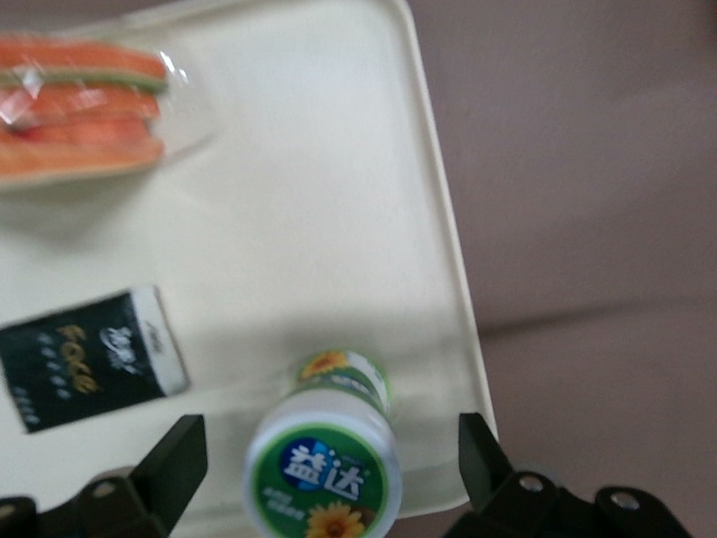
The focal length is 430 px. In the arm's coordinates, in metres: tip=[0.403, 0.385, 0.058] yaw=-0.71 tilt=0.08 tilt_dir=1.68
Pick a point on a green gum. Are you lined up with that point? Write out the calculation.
Green gum: at (323, 466)
Spot straight below the gripper: (336, 418)
Offset right in the picture ≈ -0.003 m
Offset up in the picture ≈ -0.009 m
Picture right, in the arm's axes = (cos(yaw), sin(yaw)) = (cos(-0.71), sin(-0.71)) = (0.758, -0.652)
Picture up, in the arm's axes = (-sin(yaw), cos(yaw)) = (0.652, 0.758)
Move = offset right × picture right + offset up × picture up = -0.003 × (0.758, -0.652) + (-0.009) × (0.652, 0.758) = (-0.008, -0.005) m
Goal = tip + move = (0.403, 0.385) + (-0.008, -0.005) = (0.395, 0.380) m
Distance to move = √((-0.008)² + (-0.005)²) = 0.009 m
Lined up (within 0.02 m)? 0.009 < 0.02, so yes
